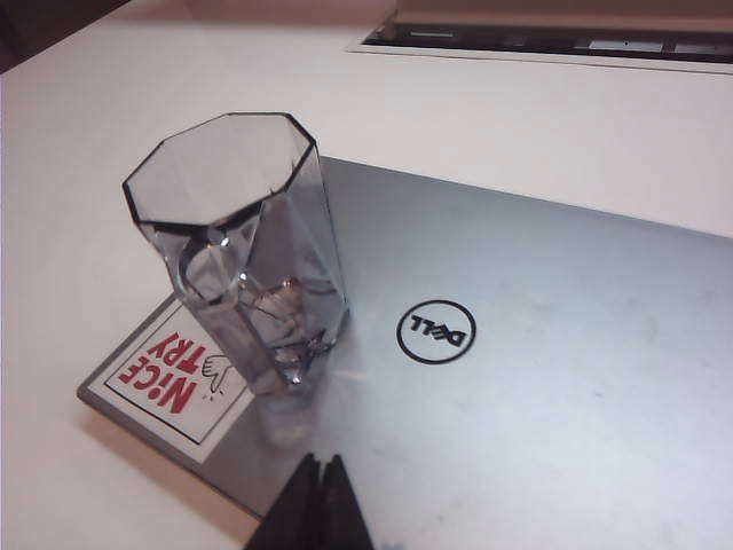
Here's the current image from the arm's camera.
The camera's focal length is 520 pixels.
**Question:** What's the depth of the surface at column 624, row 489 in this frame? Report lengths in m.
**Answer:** 0.198

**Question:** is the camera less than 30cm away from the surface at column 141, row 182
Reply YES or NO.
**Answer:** YES

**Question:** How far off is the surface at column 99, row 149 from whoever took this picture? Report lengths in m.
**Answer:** 0.520

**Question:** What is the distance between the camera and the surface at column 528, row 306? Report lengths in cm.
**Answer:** 26.4

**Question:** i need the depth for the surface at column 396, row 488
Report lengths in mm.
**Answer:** 214

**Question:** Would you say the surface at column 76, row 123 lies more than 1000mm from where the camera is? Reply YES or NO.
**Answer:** NO

